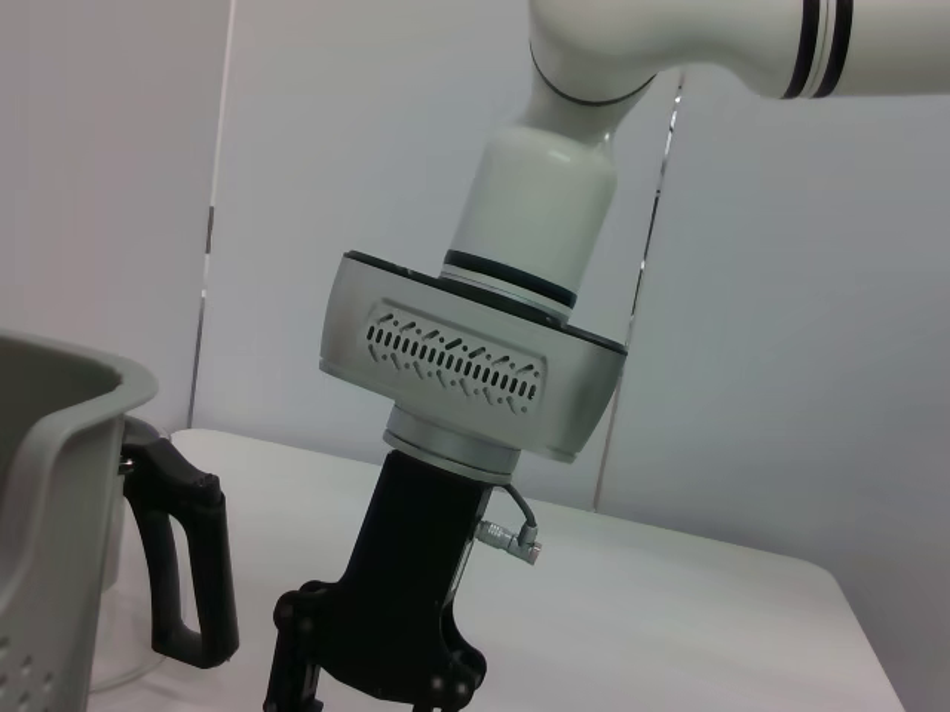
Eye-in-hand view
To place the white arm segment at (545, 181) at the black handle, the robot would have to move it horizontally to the left in the image.
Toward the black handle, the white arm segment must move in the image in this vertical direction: down.
